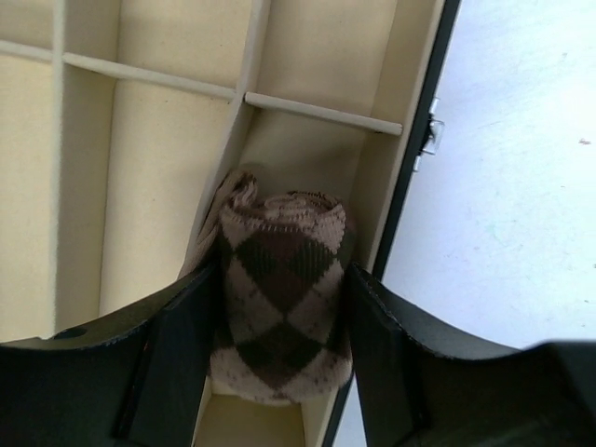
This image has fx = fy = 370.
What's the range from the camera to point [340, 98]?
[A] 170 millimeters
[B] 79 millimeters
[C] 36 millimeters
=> A
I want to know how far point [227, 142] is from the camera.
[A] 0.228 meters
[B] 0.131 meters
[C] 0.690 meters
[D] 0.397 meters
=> B
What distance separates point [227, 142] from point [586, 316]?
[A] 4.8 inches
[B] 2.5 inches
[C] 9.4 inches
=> C
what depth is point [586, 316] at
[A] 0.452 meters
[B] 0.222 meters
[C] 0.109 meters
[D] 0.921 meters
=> B
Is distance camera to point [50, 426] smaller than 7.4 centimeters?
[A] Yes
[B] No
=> A
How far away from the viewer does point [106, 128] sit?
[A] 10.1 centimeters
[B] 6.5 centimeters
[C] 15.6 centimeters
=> C
